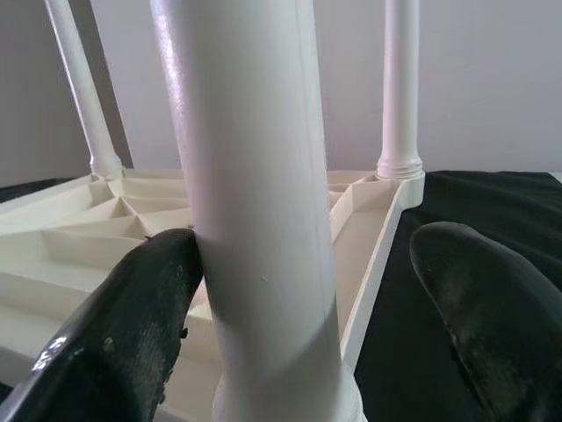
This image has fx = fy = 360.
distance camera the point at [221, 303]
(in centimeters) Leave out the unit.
8.8
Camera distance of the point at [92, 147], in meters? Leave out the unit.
0.518
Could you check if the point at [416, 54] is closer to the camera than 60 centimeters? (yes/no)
Yes.
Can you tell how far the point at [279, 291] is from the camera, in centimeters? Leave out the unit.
8.3
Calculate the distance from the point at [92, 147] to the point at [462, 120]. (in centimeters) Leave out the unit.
49.1
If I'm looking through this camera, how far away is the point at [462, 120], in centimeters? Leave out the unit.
40.6
